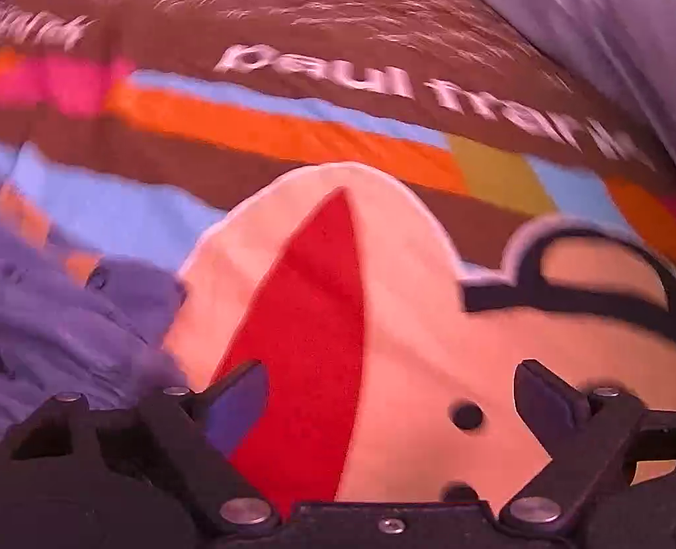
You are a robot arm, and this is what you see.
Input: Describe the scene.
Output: A black two-jawed gripper is held open over a brightly printed fabric with a cartoon design, coloured stripes and the words "paul frank" on brown. A crumpled purple cloth lies on the left, and more greyish-purple fabric shows in the top right corner.
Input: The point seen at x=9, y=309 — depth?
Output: 5.4 inches.
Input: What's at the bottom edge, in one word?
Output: Gripper
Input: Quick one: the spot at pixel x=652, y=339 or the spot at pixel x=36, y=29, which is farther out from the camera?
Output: The spot at pixel x=36, y=29.
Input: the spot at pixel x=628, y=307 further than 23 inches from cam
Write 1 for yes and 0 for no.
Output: 0
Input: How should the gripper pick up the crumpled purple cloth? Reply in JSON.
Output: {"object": "crumpled purple cloth", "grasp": "pinch a raised fold", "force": "gentle", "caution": "avoid catching the printed fabric underneath"}
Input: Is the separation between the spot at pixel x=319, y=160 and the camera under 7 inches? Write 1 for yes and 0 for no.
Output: 0
